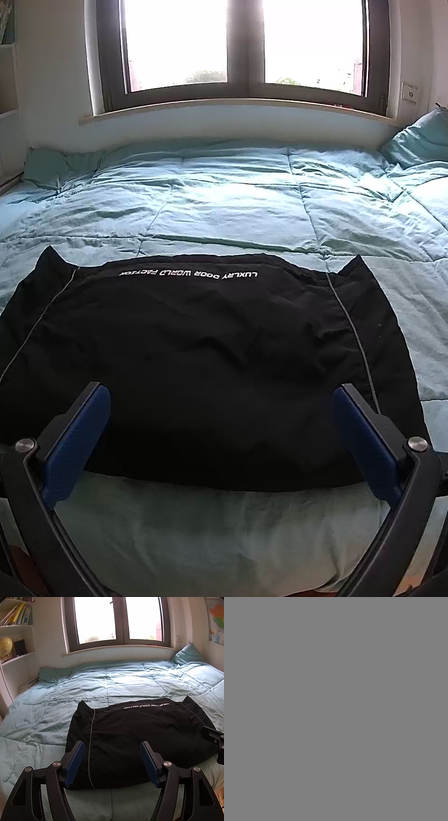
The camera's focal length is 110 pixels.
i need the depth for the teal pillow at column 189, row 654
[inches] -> 31.3
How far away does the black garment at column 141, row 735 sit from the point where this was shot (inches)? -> 10.2
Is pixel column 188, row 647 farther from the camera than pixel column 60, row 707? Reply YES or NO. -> YES
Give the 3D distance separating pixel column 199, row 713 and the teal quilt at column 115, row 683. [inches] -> 21.9
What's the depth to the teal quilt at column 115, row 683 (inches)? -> 28.8
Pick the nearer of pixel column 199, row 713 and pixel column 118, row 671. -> pixel column 199, row 713
